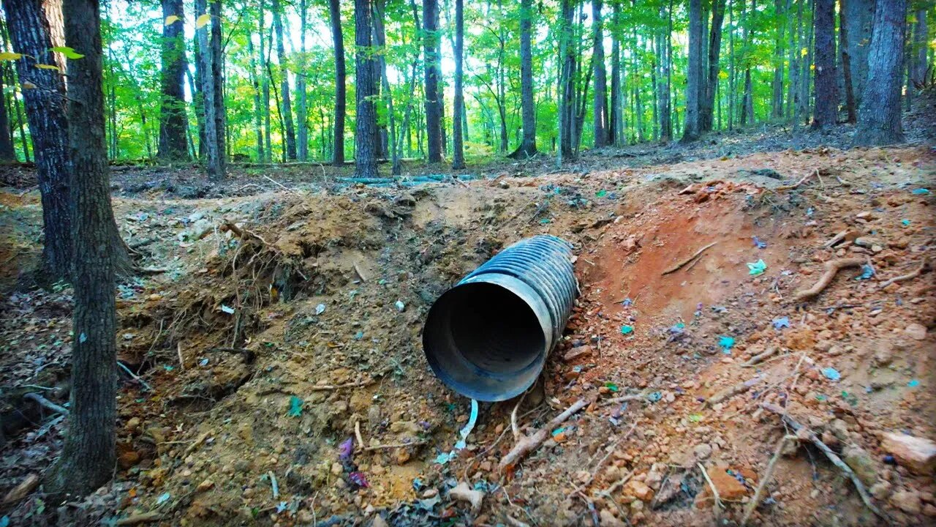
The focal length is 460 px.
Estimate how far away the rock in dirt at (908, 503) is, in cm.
194.2
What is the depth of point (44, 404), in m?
3.77
